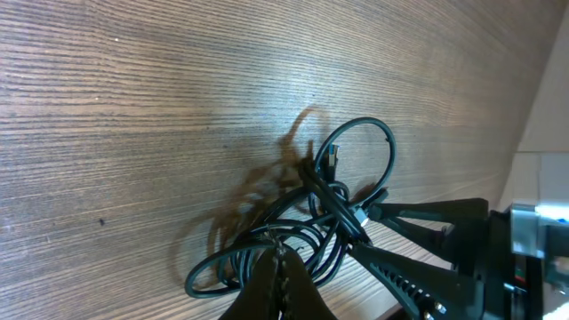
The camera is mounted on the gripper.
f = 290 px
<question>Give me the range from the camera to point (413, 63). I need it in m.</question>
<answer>0.330m</answer>
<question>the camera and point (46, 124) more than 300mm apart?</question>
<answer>no</answer>
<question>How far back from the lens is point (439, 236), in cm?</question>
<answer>23.2cm</answer>
